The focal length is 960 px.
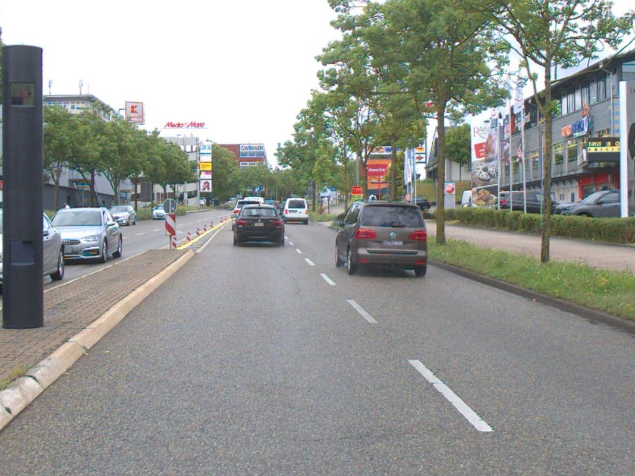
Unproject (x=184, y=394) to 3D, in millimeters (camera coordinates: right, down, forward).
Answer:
(-1092, 1217, 7862)

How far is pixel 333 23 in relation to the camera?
100 ft

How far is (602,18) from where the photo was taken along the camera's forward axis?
64.7 feet

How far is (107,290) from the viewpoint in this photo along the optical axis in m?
15.5

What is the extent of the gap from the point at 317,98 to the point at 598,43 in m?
29.1

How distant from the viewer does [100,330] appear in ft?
35.4

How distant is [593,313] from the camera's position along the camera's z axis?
14.0 metres

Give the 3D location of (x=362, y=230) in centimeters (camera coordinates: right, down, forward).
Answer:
(96, -16, 2038)

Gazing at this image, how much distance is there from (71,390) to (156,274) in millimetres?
11513

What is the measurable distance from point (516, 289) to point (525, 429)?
11488mm

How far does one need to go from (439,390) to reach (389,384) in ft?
1.45

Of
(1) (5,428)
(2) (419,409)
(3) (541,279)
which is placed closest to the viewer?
(1) (5,428)

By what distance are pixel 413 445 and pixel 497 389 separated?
2.16 metres

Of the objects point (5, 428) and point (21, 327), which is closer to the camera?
point (5, 428)

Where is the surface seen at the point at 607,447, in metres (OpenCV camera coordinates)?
(1.86, 1.28, 6.28)

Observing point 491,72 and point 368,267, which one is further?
point 491,72

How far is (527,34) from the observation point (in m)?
19.3

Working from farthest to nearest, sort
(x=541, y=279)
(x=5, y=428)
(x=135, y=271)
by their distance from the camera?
(x=135, y=271) → (x=541, y=279) → (x=5, y=428)

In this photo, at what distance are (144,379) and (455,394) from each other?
2.72 m

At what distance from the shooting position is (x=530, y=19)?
2064 centimetres

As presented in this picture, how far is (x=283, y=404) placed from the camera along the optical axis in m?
7.42

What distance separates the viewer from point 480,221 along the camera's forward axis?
5054 centimetres

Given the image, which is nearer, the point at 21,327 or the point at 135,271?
the point at 21,327
